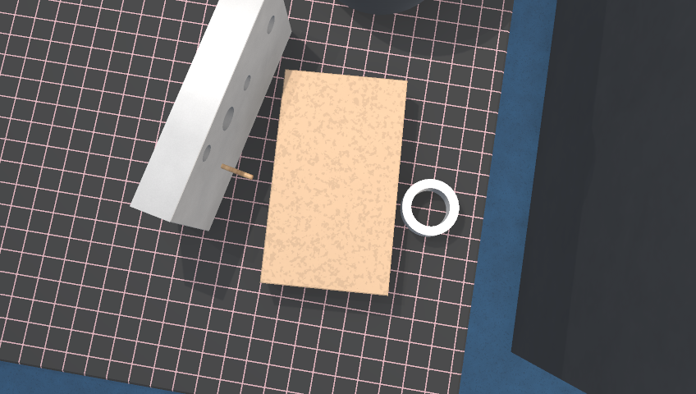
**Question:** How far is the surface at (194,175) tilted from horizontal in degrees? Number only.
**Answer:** 89

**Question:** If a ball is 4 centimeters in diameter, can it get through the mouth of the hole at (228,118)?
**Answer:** no

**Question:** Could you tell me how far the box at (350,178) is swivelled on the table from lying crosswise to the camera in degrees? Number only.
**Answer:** 84

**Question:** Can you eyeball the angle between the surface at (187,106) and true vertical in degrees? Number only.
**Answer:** 90

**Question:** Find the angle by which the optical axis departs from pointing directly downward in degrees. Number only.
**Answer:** 7

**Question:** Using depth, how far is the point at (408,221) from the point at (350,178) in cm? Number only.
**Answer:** 6

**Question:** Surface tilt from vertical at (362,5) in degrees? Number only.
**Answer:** 8

